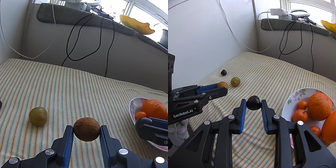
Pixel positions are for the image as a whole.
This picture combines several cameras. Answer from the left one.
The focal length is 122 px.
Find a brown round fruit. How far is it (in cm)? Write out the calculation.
Position in the image: (86, 129)
Edges: (73, 129), (99, 129)
Size in the image = 99 - 73 = 26 px
Real size ≈ 2.5 cm
Depth = focal length × real size / size in the image = 122 × 2.5 / 26 = 11.7 cm
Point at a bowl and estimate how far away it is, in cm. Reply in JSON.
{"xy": [132, 105], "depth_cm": 28.4}
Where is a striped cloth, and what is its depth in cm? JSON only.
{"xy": [69, 89], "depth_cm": 29.9}
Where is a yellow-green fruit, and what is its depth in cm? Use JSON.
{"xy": [38, 116], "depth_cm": 18.6}
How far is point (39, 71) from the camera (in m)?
0.321
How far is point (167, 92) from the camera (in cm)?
71.0
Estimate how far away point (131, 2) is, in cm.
90.6
